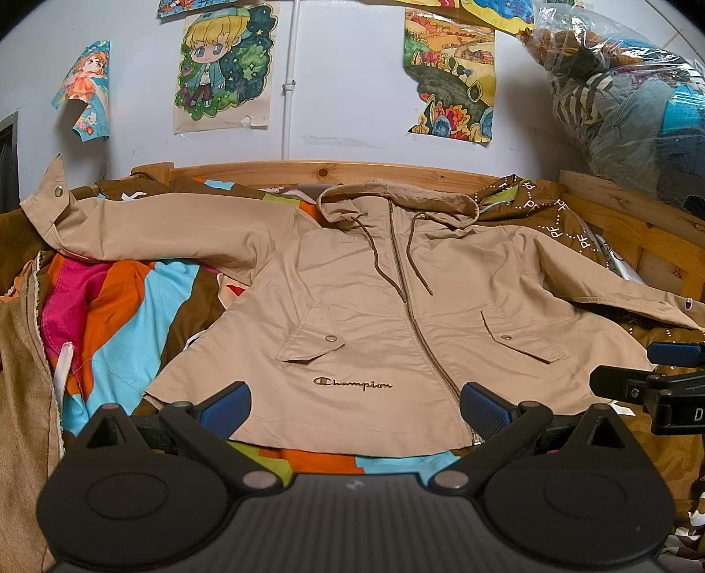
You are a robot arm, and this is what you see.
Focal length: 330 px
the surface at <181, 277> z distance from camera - 39.6 centimetres.
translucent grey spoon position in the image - Not visible.
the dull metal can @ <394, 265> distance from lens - Dull metal can not found.
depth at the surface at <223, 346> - 34.2 centimetres.
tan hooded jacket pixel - <375, 318>
